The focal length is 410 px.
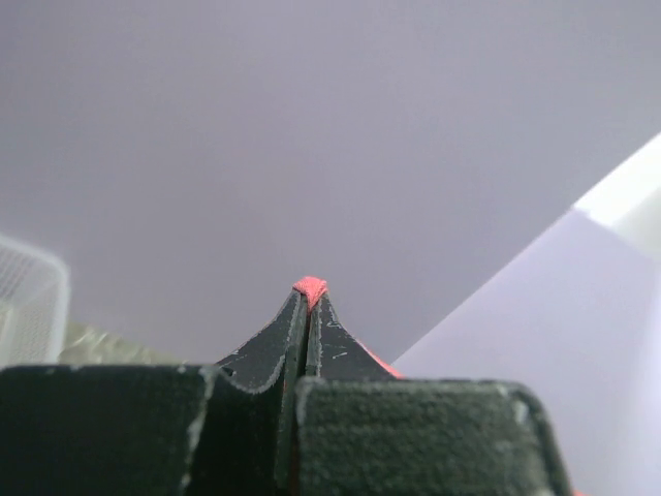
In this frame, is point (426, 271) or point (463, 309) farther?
point (463, 309)

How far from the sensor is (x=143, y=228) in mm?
709

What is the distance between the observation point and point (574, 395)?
825 millimetres

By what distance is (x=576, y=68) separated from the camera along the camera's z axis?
0.76 m

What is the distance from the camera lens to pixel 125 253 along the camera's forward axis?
2.383 feet

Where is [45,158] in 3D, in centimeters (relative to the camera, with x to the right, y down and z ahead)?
(-42.7, -13.9, 60.3)

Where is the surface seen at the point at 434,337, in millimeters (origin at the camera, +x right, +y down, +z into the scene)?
(288, 237, 1103)

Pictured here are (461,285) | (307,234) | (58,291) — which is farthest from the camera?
(461,285)

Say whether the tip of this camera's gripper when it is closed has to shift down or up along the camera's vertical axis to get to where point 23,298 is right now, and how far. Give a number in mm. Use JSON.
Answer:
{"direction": "down", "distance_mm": 63}

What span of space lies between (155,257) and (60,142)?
24.4 centimetres

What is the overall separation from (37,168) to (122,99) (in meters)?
0.17

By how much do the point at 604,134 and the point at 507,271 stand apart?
38.3 cm

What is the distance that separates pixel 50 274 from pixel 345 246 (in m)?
0.54

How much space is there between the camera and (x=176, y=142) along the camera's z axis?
642mm

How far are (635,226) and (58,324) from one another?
3.947 feet

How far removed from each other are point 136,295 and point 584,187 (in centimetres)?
102.7

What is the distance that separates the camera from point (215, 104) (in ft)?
2.06

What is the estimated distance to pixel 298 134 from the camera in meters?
0.69

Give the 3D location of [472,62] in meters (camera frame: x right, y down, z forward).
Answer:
(0.250, -0.328, 0.700)

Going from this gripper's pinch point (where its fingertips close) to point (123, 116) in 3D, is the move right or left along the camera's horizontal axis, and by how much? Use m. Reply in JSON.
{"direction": "left", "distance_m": 0.302}

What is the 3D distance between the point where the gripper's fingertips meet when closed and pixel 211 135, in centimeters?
57.3

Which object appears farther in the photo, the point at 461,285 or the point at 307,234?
the point at 461,285

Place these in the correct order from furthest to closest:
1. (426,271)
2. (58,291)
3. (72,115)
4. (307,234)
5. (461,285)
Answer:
(461,285)
(426,271)
(307,234)
(58,291)
(72,115)

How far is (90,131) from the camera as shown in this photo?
1.965 ft

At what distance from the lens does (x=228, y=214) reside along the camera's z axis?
0.74 metres

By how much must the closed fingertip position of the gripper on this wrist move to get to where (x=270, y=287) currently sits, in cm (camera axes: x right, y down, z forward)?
(-12.0, 6.1, 71.5)

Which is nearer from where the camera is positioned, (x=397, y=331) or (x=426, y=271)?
(x=426, y=271)
